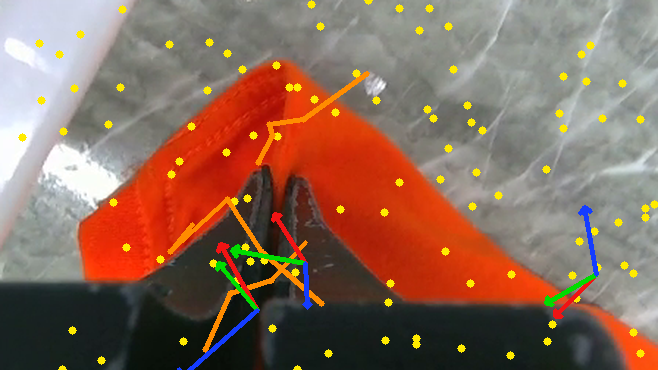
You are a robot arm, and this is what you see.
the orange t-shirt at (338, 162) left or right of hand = right
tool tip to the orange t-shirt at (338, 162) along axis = 1.7 centimeters
